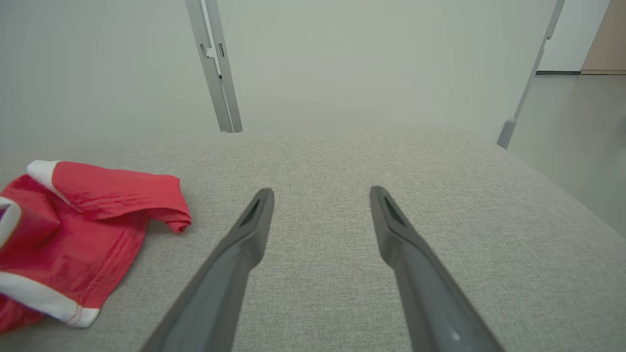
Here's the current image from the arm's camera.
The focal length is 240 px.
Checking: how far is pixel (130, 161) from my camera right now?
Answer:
~37.5 centimeters
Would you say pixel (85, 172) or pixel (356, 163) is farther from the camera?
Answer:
pixel (356, 163)
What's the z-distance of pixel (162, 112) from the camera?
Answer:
~78.4 centimeters
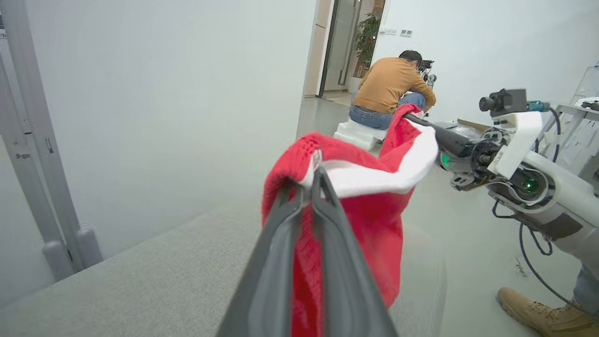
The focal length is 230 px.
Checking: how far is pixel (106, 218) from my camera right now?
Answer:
~63.5 centimeters
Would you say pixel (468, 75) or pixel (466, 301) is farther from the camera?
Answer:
pixel (468, 75)
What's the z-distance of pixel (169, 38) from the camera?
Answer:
~61.1 centimeters
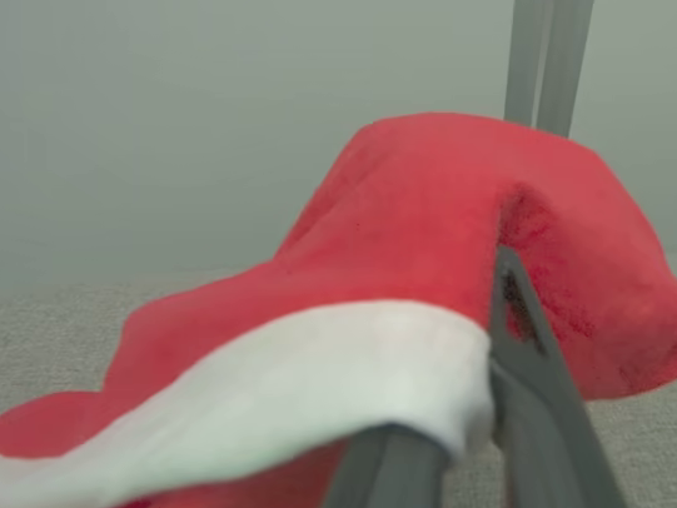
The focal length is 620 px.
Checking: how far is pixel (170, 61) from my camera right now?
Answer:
~62.6 centimeters
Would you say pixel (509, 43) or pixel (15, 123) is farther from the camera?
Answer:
pixel (15, 123)
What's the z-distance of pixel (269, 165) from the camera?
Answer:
~68.9 centimeters
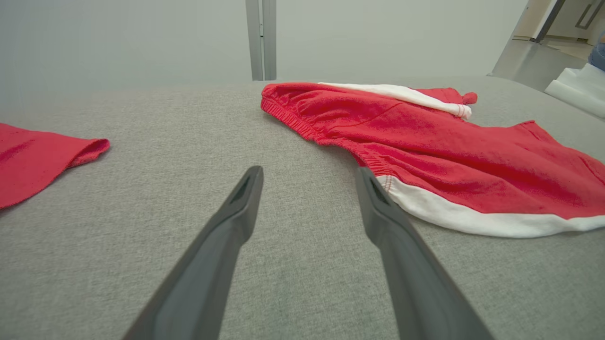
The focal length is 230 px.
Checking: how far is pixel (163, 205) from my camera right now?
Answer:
~18.4 centimeters
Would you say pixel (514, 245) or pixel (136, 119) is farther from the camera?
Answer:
pixel (136, 119)
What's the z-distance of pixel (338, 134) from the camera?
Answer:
~24.4 centimeters
